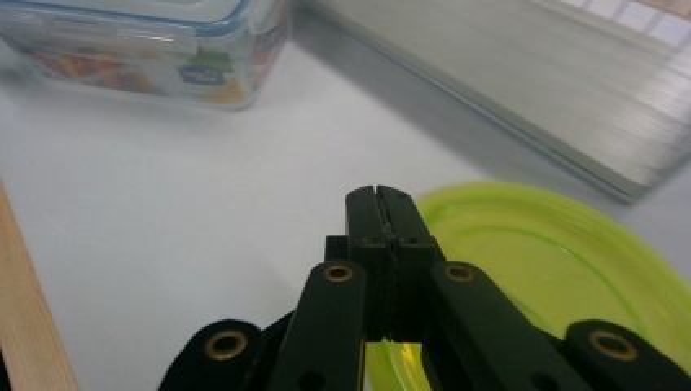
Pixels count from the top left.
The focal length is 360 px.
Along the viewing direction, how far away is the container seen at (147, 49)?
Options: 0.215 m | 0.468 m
0.215 m
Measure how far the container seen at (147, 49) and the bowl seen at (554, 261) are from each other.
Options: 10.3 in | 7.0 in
10.3 in
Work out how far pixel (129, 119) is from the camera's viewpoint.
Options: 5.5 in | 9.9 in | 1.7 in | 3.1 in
9.9 in
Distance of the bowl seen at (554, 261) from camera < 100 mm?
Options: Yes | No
No
